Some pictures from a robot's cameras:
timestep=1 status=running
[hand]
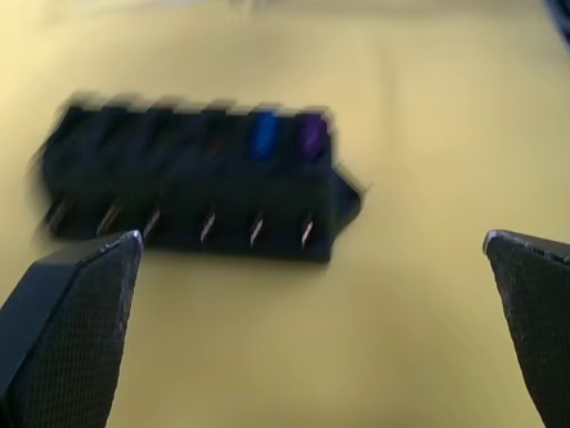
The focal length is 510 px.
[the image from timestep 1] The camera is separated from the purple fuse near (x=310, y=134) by 151 mm.
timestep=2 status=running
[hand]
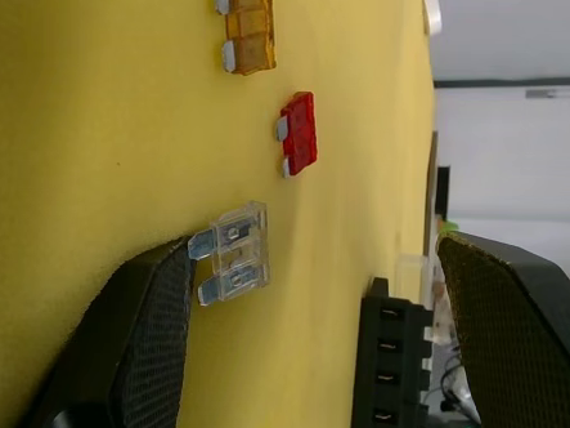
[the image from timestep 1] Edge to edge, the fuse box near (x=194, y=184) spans 46 mm.
